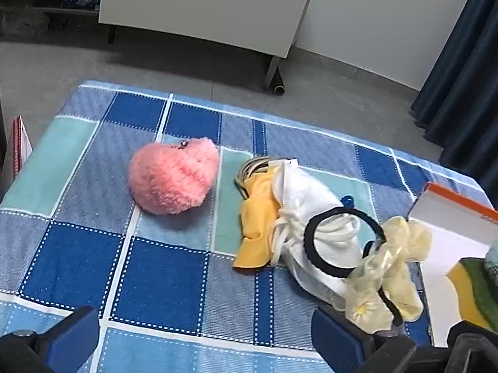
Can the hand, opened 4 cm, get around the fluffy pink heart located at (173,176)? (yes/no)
no
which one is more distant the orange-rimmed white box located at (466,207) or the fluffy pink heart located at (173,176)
the orange-rimmed white box
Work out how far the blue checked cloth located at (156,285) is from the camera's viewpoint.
roughly 26 cm
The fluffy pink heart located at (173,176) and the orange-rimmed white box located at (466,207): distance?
roughly 31 cm
